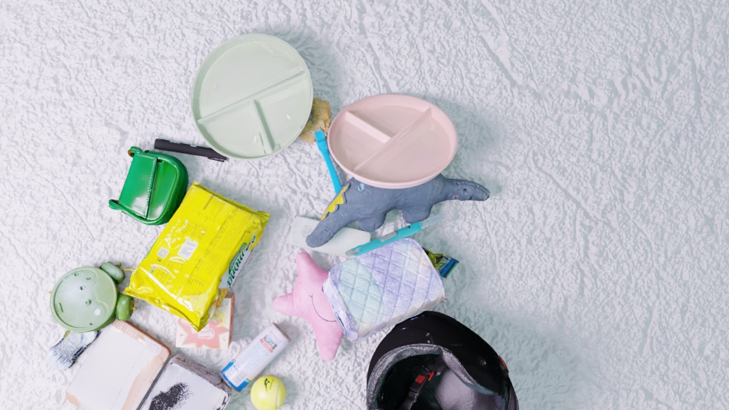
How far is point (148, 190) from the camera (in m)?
1.115
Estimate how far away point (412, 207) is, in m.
1.118
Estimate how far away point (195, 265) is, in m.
1.076
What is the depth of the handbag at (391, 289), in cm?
112.6
